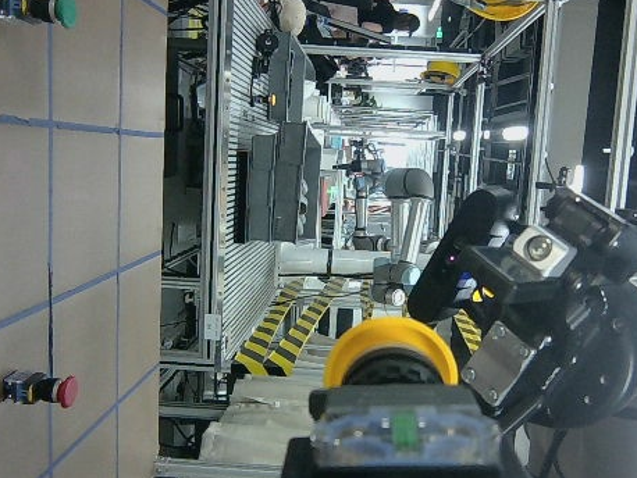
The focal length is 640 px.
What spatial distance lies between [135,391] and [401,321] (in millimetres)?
1172

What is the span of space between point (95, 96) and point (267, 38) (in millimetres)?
1556

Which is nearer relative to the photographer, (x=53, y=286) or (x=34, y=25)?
(x=34, y=25)

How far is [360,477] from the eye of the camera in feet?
0.41

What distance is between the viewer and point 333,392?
15.2 centimetres

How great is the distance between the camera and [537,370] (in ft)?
0.82

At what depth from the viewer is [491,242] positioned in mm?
332

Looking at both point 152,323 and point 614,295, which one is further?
point 152,323

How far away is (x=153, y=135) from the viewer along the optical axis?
1266mm

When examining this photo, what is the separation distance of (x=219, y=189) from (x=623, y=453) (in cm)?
167.6

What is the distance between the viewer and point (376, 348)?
0.586 feet

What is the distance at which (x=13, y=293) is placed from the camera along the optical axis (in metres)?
0.80

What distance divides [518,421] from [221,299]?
1.83m

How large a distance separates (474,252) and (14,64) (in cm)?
73.0

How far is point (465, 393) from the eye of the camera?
14.5 cm

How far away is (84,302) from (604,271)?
0.90m

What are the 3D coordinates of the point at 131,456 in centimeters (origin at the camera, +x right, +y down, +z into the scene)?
(-36.1, 42.1, 126.2)

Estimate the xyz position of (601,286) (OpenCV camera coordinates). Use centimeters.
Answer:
(11.8, 2.0, 26.3)

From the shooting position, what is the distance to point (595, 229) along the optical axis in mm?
213

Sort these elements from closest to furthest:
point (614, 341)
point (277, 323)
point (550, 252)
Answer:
point (550, 252)
point (614, 341)
point (277, 323)

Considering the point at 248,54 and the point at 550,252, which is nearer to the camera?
the point at 550,252

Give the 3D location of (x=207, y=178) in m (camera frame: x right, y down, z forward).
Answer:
(-0.331, -0.182, 1.955)

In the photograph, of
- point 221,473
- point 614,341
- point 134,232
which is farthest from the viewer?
point 221,473
